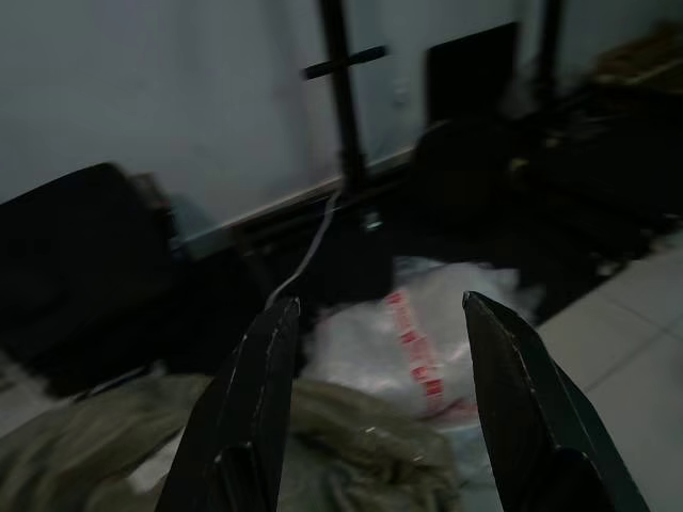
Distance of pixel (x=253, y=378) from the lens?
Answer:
79 mm
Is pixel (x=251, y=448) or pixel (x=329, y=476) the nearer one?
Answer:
pixel (x=251, y=448)
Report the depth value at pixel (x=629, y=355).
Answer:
1039 mm
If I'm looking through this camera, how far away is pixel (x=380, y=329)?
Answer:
913 mm
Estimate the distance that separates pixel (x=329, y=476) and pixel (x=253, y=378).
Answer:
582 mm
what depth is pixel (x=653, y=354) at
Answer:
1034 mm
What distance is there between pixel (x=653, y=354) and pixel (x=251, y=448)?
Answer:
1229 mm
